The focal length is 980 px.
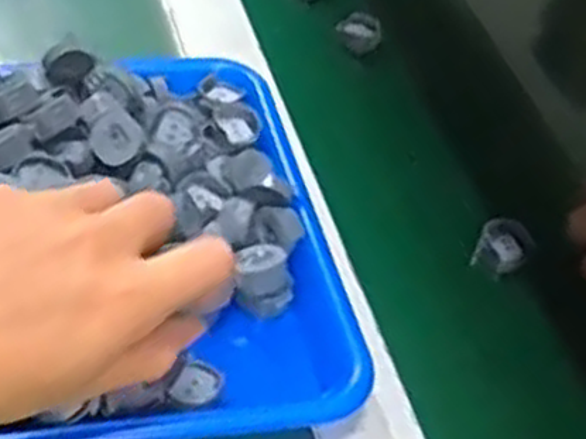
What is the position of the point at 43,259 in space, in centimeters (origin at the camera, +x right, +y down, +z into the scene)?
(-8.5, 1.3, 32.5)

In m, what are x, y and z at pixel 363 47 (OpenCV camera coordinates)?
(0.046, -0.115, 0.674)

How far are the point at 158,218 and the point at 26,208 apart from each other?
54 millimetres

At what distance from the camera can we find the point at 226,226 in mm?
488

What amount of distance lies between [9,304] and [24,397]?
0.036 m

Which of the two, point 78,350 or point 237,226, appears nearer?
point 78,350

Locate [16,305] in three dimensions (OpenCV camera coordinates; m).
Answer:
(-0.091, 0.028, 0.315)

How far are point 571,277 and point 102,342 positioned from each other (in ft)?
1.253

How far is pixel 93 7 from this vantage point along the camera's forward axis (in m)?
0.664

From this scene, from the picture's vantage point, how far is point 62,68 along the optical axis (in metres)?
0.502

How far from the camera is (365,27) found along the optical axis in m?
0.676

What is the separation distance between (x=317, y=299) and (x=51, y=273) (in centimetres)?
18.4

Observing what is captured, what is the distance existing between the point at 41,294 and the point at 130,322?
0.108 feet

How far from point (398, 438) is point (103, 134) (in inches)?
8.06

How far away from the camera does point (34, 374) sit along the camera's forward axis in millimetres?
321

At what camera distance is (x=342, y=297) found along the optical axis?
0.479m

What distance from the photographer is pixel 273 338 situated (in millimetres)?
482

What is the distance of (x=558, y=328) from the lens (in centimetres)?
62.4

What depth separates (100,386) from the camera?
347mm
